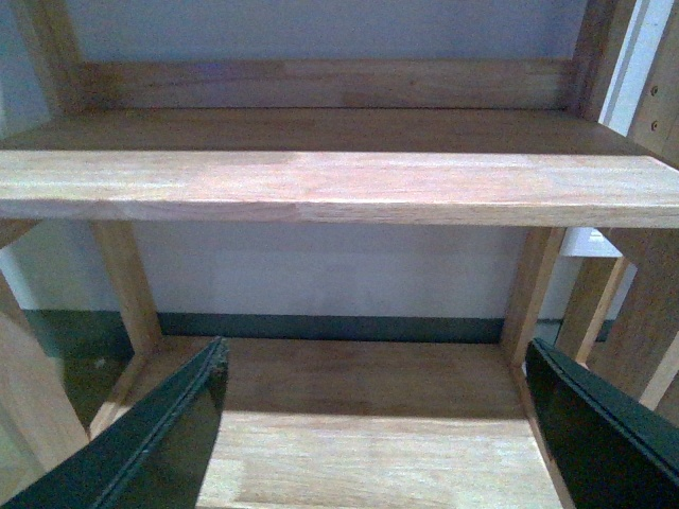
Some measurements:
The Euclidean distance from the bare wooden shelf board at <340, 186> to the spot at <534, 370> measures 0.24 metres.
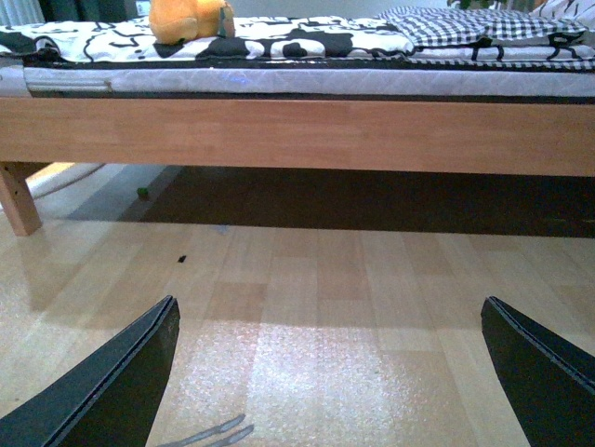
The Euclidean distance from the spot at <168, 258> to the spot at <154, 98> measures 0.43 metres.
